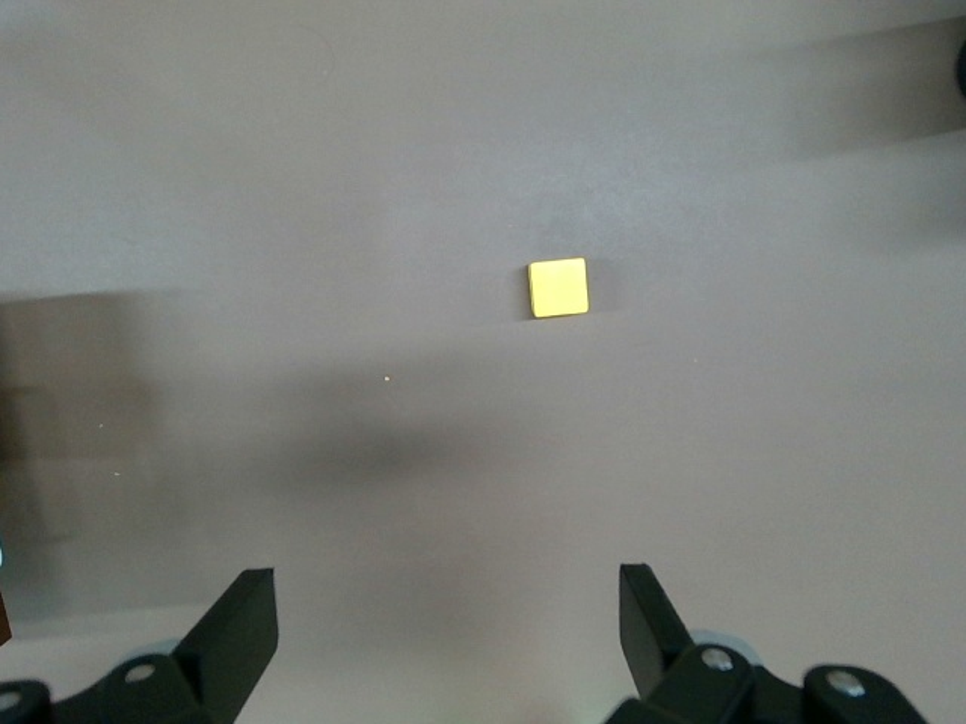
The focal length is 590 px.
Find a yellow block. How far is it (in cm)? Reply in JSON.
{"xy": [559, 282], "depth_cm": 52.8}
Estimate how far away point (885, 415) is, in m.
0.581
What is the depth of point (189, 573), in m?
0.638
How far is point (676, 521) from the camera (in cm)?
60.7
